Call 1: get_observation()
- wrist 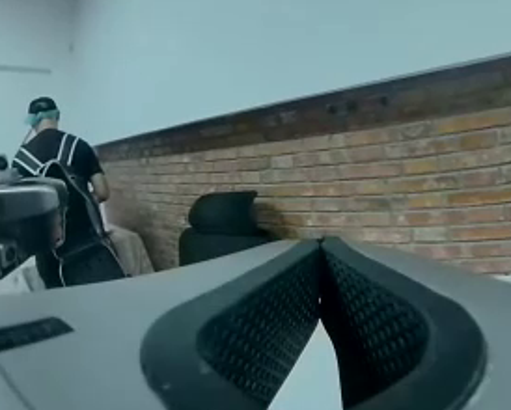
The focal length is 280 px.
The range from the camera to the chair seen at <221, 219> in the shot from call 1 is 119.1cm.
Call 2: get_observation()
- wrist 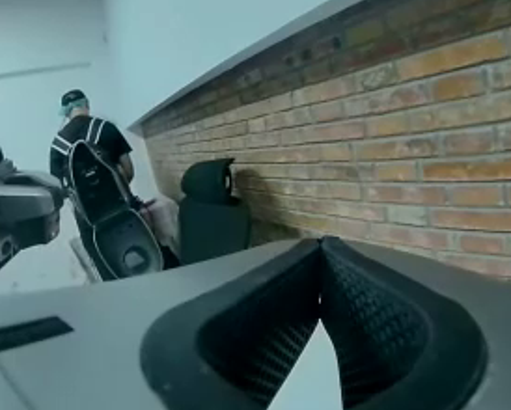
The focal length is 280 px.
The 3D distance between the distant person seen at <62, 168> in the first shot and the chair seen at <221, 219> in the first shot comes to 93.0cm.
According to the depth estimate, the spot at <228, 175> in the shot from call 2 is 111.4cm from the camera.
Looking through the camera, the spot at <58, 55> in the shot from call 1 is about 223.3cm away.
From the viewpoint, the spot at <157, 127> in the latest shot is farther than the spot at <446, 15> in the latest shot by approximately 185.9cm.
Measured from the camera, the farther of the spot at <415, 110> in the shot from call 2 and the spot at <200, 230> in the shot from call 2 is the spot at <200, 230> in the shot from call 2.
